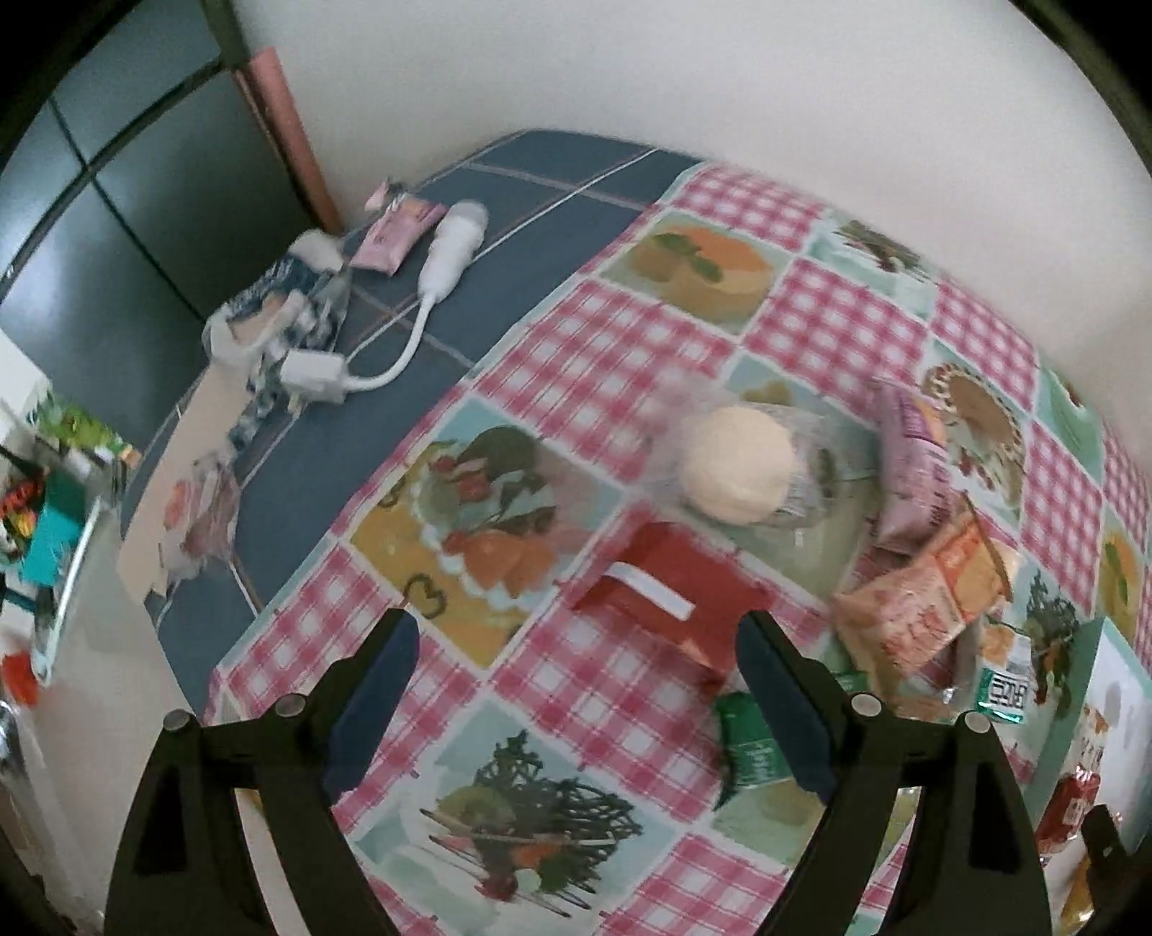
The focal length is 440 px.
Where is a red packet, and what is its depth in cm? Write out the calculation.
Location: (670, 598)
Edge pixels: (655, 633), (697, 544)
Apparent size = sqrt((697 - 655)^2 + (633 - 544)^2) = 98 px
Actual size ≈ 4.2 cm
Distance = focal length * actual size / apparent size = 440 * 4.2 / 98 = 18.9 cm
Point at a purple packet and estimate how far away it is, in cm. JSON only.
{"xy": [919, 469], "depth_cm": 17.4}
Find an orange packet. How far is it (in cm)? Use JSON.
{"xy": [929, 605], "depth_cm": 14.9}
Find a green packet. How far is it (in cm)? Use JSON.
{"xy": [757, 749], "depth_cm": 14.8}
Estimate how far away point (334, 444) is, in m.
0.26
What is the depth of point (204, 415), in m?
0.29
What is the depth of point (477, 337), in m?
0.28
